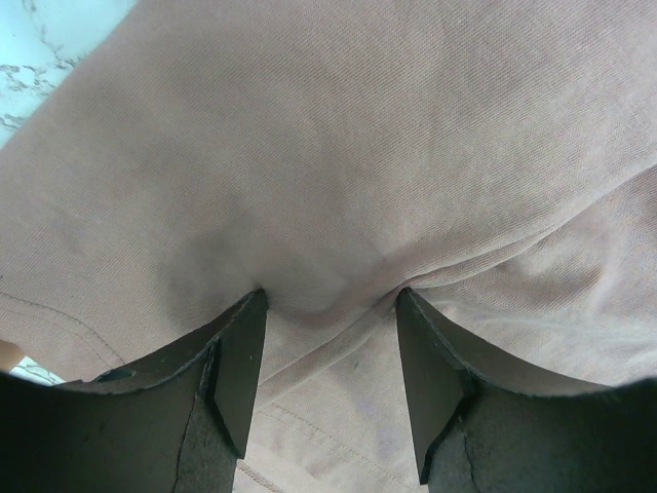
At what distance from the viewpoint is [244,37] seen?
110mm

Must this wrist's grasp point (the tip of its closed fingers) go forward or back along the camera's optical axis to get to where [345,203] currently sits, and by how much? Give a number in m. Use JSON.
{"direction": "back", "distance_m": 0.018}

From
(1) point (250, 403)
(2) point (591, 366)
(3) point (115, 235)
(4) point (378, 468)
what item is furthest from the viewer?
(4) point (378, 468)

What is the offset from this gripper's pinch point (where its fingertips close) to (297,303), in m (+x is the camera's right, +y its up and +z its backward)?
(-0.012, -0.002, -0.002)

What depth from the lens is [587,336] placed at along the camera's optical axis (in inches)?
5.95

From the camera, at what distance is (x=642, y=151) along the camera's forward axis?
0.360 feet

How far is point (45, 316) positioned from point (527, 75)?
0.609 ft

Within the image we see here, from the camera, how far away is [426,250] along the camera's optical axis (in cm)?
13.6

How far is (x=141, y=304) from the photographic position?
154 millimetres

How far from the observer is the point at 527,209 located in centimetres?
12.0

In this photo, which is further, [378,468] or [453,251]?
[378,468]

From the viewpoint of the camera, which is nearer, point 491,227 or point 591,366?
point 491,227

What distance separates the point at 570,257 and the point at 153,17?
147mm

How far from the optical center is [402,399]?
17.4 cm

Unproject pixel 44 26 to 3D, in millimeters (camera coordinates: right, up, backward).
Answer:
(-82, 63, -114)

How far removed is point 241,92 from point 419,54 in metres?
0.051

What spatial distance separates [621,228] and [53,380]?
23.0 centimetres

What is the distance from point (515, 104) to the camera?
0.105m

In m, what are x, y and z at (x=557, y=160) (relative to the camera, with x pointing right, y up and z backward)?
(0.063, 0.025, -0.112)

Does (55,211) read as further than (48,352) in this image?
No

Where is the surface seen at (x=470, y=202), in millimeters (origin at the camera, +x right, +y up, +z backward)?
(42, 14, -123)

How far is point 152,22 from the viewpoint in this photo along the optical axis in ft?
0.361

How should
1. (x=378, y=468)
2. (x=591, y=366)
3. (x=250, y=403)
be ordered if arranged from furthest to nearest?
(x=378, y=468) > (x=591, y=366) > (x=250, y=403)

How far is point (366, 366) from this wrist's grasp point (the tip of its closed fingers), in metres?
0.038

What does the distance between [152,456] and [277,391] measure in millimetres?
117

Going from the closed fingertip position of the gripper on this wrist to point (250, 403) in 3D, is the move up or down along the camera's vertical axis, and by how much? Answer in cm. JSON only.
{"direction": "down", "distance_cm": 2.8}

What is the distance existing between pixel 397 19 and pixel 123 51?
0.077 m
